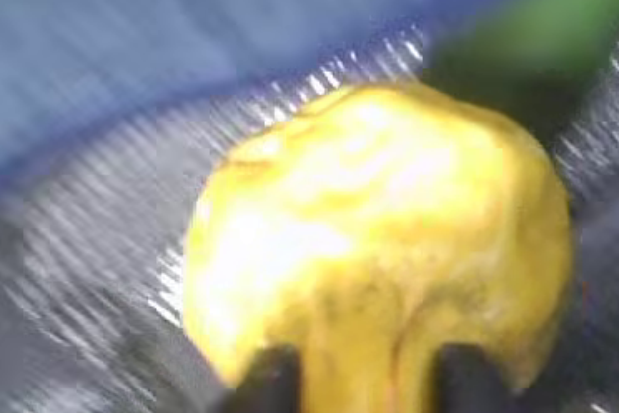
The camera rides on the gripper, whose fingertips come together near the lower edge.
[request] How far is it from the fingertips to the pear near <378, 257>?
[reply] 0.9 inches.
